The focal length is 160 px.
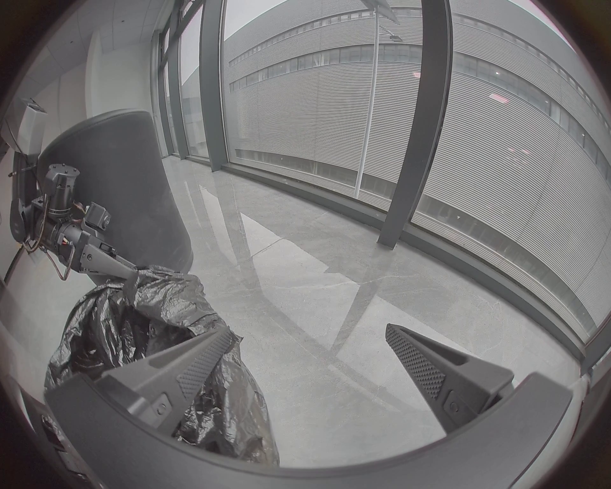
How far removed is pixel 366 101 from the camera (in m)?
0.470

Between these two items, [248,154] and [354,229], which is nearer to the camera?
[354,229]

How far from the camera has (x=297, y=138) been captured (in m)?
0.755

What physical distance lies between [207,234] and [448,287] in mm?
837

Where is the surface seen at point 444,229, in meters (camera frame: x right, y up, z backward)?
(0.512, 0.059, -0.495)

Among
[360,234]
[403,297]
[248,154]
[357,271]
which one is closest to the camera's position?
[403,297]

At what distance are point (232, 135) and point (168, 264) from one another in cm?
119.2

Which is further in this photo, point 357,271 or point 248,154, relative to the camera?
point 248,154

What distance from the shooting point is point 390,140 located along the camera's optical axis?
0.496m

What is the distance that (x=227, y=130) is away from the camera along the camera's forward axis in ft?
3.586

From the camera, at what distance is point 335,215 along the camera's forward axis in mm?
693

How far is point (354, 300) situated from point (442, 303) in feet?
0.823

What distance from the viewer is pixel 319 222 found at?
0.649 m

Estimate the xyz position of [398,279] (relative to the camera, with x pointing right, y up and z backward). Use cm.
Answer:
(26.3, -9.7, -41.9)

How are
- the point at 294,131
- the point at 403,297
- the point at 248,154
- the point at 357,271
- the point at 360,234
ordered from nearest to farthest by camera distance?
the point at 403,297, the point at 357,271, the point at 360,234, the point at 294,131, the point at 248,154

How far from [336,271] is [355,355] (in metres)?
0.224

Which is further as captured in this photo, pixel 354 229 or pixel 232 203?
pixel 232 203

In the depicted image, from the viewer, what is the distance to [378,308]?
0.356 meters

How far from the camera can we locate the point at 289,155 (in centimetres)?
84.2

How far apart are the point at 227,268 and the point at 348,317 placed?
1.153ft

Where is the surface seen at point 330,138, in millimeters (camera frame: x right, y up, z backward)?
(112, 468, -649)

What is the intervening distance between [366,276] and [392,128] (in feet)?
1.707

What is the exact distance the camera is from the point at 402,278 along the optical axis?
42.3 centimetres
